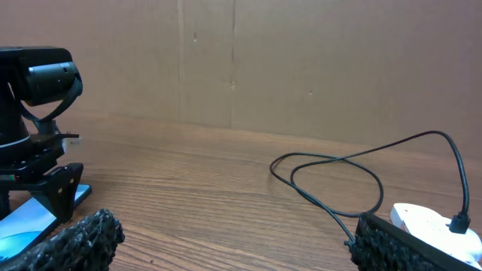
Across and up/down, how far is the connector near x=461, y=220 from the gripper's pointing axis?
0.253 m to the right; 0.134 m down

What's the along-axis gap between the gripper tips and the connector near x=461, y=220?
0.141 m

